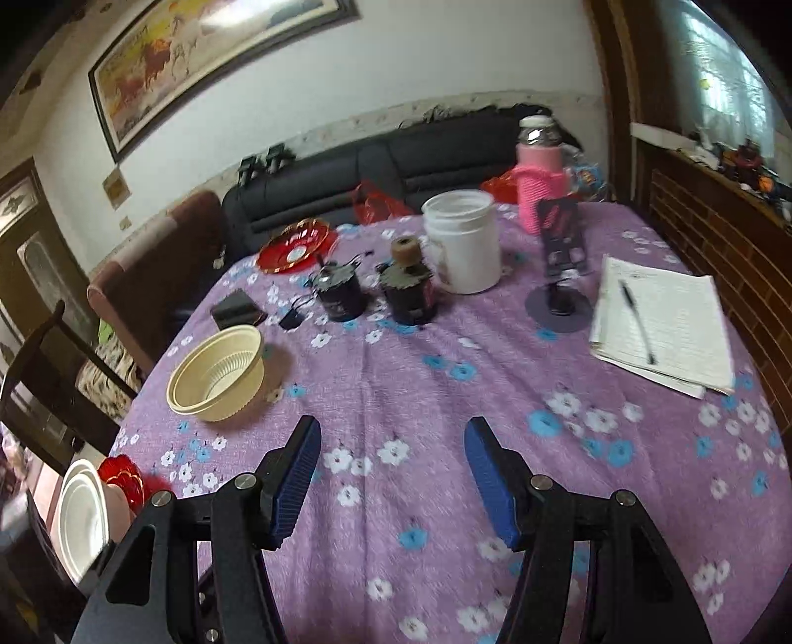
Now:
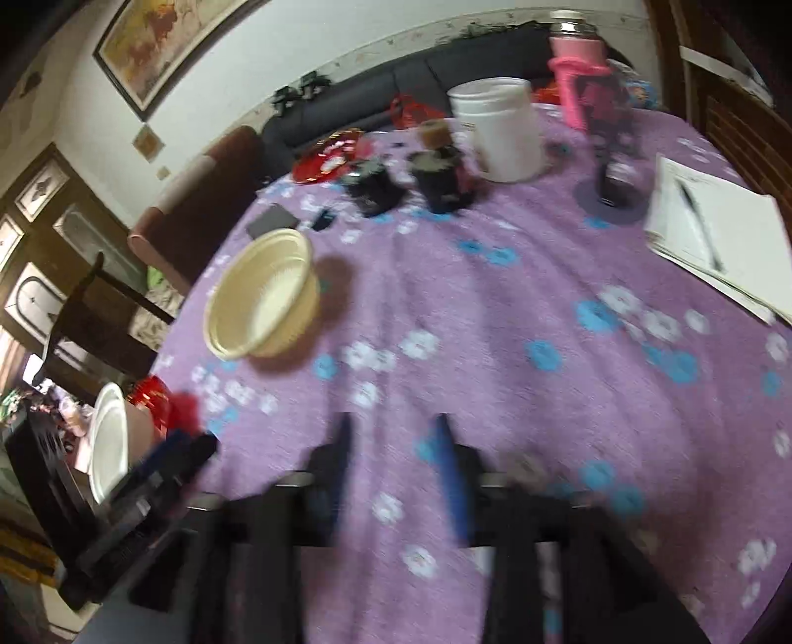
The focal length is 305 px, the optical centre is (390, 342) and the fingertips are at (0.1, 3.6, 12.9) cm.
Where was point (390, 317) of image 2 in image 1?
[366, 428]
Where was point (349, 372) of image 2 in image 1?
[331, 476]
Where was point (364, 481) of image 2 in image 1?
[354, 568]
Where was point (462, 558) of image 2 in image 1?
[450, 621]
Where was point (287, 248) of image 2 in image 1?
[253, 341]
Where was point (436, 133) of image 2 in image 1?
[409, 251]
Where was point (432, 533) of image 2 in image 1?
[422, 606]
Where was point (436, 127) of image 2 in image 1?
[409, 245]
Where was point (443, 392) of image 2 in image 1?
[418, 494]
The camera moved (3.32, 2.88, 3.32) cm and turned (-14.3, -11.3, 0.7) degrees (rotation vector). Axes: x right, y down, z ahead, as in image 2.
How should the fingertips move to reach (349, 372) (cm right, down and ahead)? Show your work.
Match in image 1: (331, 476)
Lens distortion: too large to triangulate
Depth: about 24.1 cm
Right of the camera = (x - centre x) * depth / focal length = (349 - 390) * 24.1 / 305 = -3.2 cm
Down from the camera = (y - centre y) * depth / focal length = (372 - 342) * 24.1 / 305 = 2.4 cm
From the fingertips = (right, down, depth) - fingertips = (-3.2, 2.4, 24.1) - (0.1, 3.6, 12.9) = (-3.3, -1.2, 11.2) cm
Would closing now pinch that exact spot? no
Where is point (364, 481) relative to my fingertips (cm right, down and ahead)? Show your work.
Match in image 1: (354, 568)
Lens distortion: too large to triangulate
Depth: about 18.9 cm
Right of the camera: about -1.8 cm
Down from the camera: about 9.3 cm
From the fingertips = (right, down, depth) - fingertips = (-1.8, 9.3, 18.9) - (0.1, 3.6, 12.9) = (-1.9, 5.7, 6.0) cm
Would closing now pinch that exact spot? no
